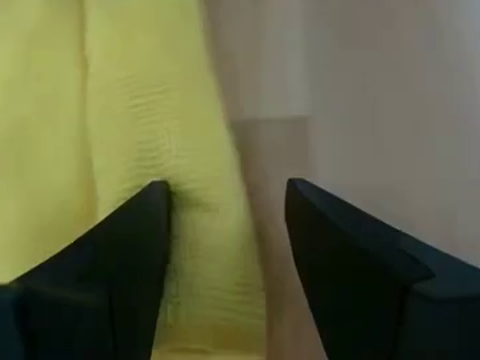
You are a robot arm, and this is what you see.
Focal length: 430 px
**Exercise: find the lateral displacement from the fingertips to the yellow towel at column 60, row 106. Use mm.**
left by 51 mm

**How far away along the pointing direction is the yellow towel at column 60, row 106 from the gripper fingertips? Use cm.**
roughly 4.1 cm

